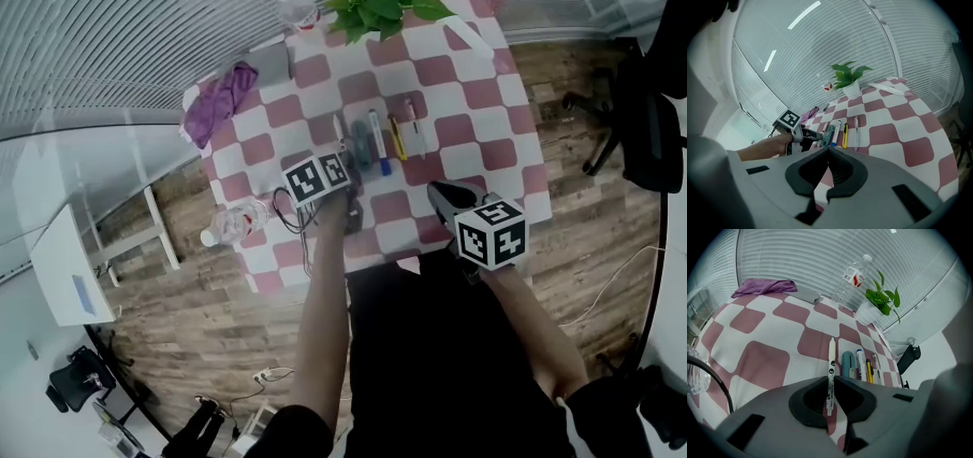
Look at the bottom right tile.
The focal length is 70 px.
far object the surface at column 874, row 337 vs the surface at column 855, row 369	the surface at column 874, row 337
the surface at column 863, row 338 ↔ the surface at column 848, row 373 distance	16.3 centimetres
camera depth of the surface at column 857, row 321	28.6 centimetres
the surface at column 863, row 338 distance to camera	23.2 centimetres
the surface at column 867, row 318 vs the surface at column 848, row 373 farther	the surface at column 867, row 318
the surface at column 801, row 357 depth value	10.9 centimetres
the surface at column 855, row 369 to the surface at column 857, row 321 dist	23.1 centimetres
